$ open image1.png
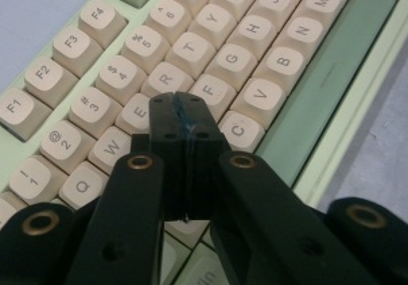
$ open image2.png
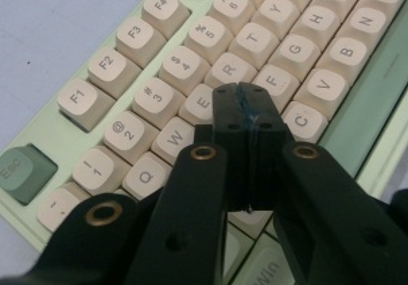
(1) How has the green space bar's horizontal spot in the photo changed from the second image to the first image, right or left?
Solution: left
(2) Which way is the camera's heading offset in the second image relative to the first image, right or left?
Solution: left
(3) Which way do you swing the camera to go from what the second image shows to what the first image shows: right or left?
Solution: right
